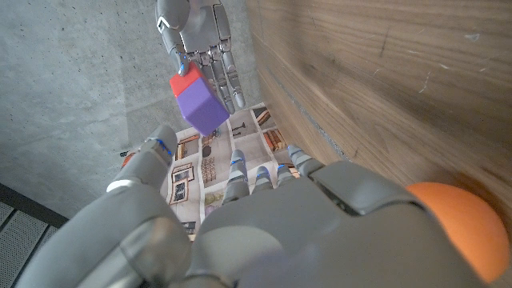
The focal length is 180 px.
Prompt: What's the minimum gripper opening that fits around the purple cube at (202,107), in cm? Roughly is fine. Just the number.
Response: 5

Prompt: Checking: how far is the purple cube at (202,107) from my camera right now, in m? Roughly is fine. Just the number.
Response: 0.19

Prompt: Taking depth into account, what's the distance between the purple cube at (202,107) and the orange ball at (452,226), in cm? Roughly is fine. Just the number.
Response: 23

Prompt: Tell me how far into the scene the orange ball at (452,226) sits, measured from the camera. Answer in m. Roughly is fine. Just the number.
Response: 0.13

